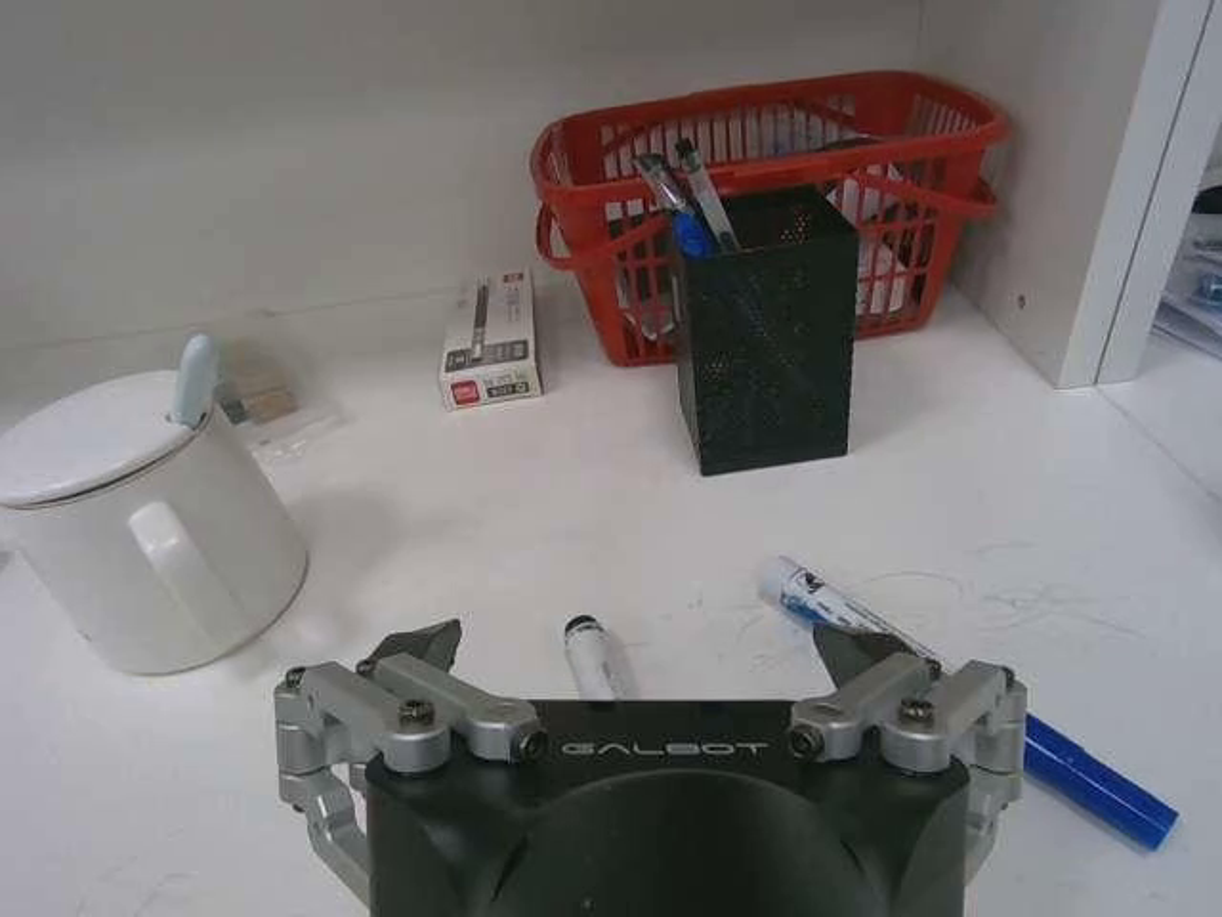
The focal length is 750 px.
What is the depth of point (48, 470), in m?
0.26
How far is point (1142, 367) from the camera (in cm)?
38.0
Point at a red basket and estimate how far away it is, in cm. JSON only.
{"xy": [905, 186], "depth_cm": 36.1}
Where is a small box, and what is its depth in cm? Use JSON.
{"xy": [489, 358], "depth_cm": 43.9}
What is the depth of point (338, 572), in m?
0.34
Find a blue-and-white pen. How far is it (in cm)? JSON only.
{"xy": [1058, 763], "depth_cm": 21.4}
